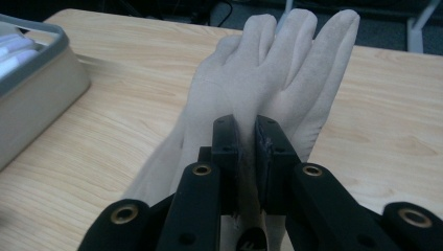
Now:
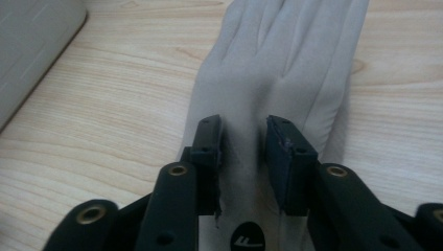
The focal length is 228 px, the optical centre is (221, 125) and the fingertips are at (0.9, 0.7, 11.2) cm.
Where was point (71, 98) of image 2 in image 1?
[68, 141]
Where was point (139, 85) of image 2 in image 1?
[112, 140]
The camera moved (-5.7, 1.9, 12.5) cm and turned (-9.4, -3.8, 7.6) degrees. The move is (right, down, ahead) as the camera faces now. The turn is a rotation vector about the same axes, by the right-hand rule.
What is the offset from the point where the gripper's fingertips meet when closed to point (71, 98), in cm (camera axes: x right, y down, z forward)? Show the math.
Match in image 1: (68, 141)
Lens distortion: small
Corrected for the turn = (68, 141) rotated by (9.4, 3.8, -7.6) degrees = (91, 122)
Parallax in y = 122 - 98 = 24 px
Pixels from centre = 122 - 125 = -3 px
Depth = (focal length * move down - pixels from centre * move ahead) / parallax = (228 * 1.9 - (-3) * 12.5) / 24 = (433.2 - (-37.5)) / 24 = 470.7 / 24 = 19.6 cm
Right of the camera = (x - centre x) * depth / focal length = (71 - 221) * 19.6 / 228 = -12.9 cm
Down from the camera = (y - centre y) * depth / focal length = (98 - 125) * 19.6 / 228 = -2.3 cm
Offset = (right, down, depth) - fingertips = (-12.9, -2.3, 19.6) - (0.9, 0.7, 11.2) = (-13.8, -3.0, 8.4) cm
Between the fingers? no
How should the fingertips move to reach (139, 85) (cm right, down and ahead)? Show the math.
Match in image 1: (112, 140)
Lens distortion: small
Corrected for the turn = (112, 140) rotated by (9.4, 3.8, -7.6) degrees = (131, 116)
Parallax in y = 116 - 85 = 31 px
Pixels from centre = 116 - 125 = -9 px
Depth = (focal length * move down - pixels from centre * move ahead) / parallax = (228 * 1.9 - (-9) * 12.5) / 31 = (433.2 - (-112.5)) / 31 = 545.7 / 31 = 17.6 cm
Right of the camera = (x - centre x) * depth / focal length = (139 - 221) * 17.6 / 228 = -6.3 cm
Down from the camera = (y - centre y) * depth / focal length = (85 - 125) * 17.6 / 228 = -3.1 cm
Offset = (right, down, depth) - fingertips = (-6.3, -3.1, 17.6) - (0.9, 0.7, 11.2) = (-7.2, -3.8, 6.4) cm
Between the fingers? no
